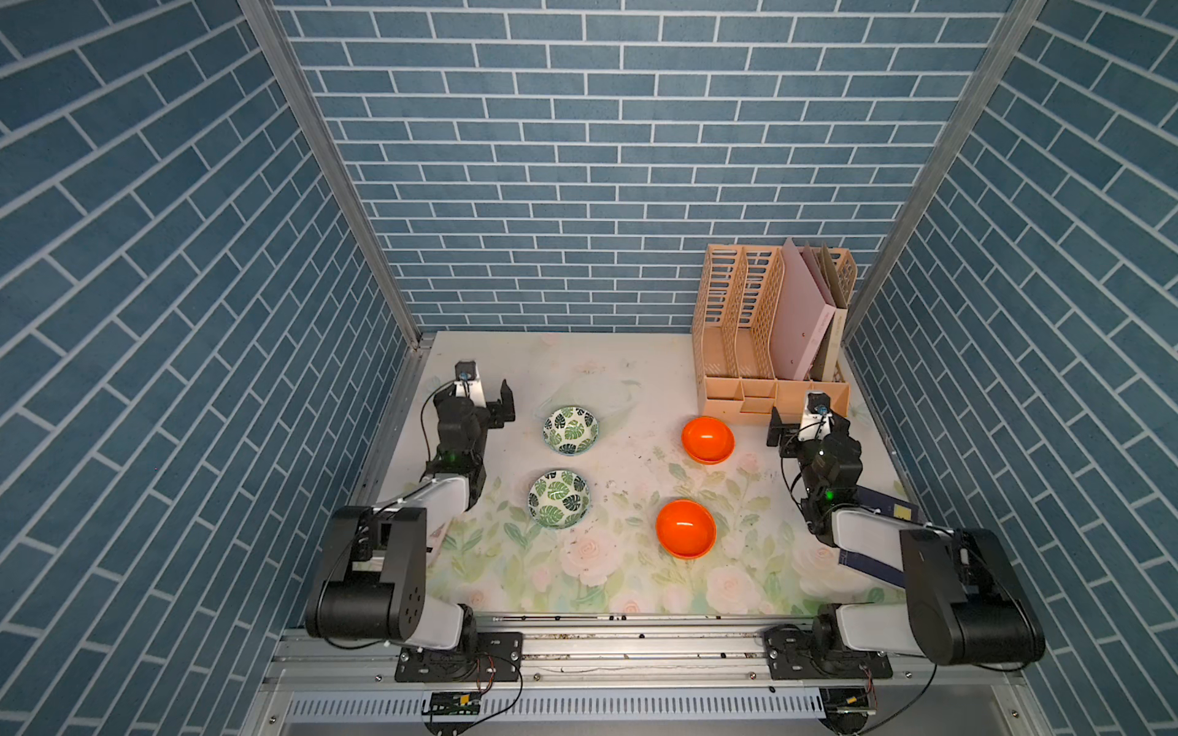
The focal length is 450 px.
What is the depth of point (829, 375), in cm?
101.4
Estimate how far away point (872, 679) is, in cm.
72.8
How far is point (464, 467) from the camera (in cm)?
71.0
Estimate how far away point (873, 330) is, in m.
1.15
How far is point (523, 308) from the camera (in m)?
1.21
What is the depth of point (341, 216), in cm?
95.1
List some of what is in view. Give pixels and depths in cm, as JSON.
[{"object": "pink folder", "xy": [807, 310], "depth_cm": 87.5}, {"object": "brown folder", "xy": [828, 353], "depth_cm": 95.7}, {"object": "peach desk file organizer", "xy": [846, 266], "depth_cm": 104.5}]
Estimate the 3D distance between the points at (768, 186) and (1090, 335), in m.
0.58
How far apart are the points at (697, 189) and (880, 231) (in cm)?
44.7
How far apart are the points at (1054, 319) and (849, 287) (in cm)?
39.1
